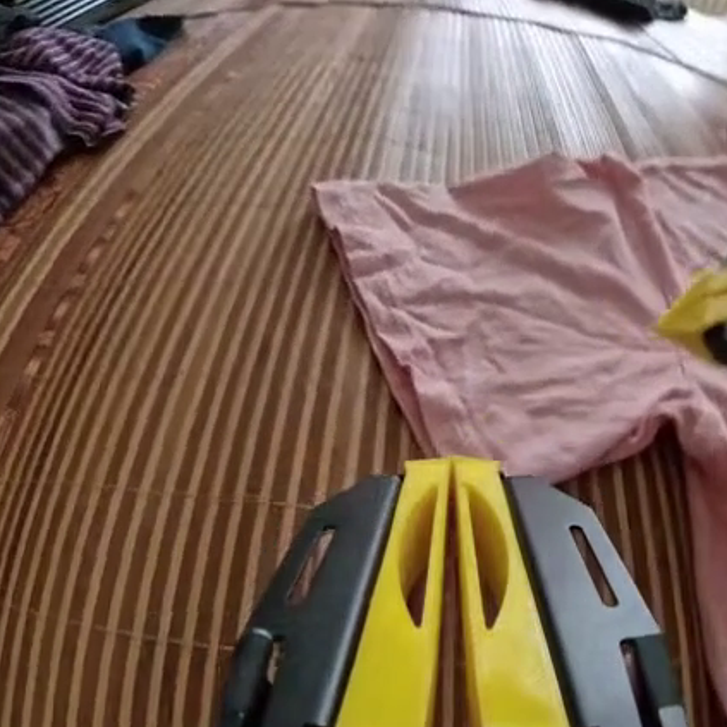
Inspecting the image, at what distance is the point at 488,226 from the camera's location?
15.98 inches

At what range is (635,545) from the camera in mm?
252

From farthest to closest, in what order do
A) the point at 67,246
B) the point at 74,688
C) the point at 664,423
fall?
1. the point at 67,246
2. the point at 664,423
3. the point at 74,688

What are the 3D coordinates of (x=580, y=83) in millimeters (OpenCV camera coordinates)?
(325, -475, 685)

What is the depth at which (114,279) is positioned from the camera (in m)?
0.41

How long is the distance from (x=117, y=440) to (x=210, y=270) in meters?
0.16

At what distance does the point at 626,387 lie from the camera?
0.30 metres

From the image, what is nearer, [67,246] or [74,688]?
[74,688]

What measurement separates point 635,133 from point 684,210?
7.98 inches

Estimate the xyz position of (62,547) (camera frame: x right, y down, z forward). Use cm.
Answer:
(-19.6, 10.4, 26.5)

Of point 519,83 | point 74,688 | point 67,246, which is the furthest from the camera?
point 519,83

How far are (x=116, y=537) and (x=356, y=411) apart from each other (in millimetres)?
171

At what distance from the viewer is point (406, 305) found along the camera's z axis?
1.166 feet

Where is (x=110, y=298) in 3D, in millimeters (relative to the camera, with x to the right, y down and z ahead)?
(-214, -62, 391)

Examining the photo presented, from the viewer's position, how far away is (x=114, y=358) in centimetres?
35.2

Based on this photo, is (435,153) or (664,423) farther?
(435,153)

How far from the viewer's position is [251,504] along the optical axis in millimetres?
277

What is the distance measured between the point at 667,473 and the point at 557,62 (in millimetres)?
777

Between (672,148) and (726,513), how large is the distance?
552 millimetres

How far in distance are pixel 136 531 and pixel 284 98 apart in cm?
55.7

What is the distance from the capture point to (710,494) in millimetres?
262

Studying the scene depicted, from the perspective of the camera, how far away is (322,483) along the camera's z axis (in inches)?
11.15

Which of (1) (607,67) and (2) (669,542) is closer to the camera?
(2) (669,542)
